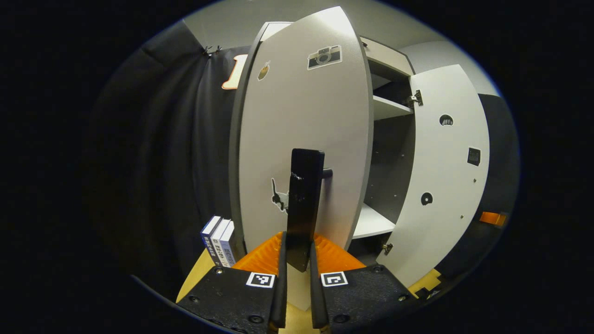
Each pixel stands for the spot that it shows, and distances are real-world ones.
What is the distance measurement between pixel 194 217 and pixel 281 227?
0.765 meters

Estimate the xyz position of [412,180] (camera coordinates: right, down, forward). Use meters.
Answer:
(0.333, 0.038, 0.331)

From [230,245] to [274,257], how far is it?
0.443 meters

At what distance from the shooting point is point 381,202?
0.501 metres

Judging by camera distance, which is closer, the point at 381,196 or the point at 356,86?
the point at 356,86

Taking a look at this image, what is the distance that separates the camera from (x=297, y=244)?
0.112m

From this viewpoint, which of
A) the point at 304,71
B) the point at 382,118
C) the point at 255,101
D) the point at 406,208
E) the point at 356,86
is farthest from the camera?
the point at 382,118

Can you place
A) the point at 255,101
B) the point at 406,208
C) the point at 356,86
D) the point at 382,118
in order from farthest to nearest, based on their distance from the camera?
the point at 382,118, the point at 406,208, the point at 255,101, the point at 356,86

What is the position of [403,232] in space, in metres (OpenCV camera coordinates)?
(0.332, 0.225, 0.332)

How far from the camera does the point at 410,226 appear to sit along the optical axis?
0.311 metres

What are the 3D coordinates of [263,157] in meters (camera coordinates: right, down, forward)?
(-0.045, -0.019, 0.199)

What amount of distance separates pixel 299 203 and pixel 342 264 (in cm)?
6.2

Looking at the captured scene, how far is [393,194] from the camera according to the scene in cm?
42.9

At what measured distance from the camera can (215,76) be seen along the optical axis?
0.592 meters

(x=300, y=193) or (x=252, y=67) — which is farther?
(x=252, y=67)

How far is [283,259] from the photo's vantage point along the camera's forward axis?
0.088 m

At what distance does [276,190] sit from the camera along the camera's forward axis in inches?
6.95

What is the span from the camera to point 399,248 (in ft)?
1.054

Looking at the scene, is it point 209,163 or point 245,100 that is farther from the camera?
point 209,163

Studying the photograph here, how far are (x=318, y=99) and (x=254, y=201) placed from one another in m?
0.191

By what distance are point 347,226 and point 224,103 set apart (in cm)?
80.2

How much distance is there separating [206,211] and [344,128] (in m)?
0.910

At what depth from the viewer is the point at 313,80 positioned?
12.6cm
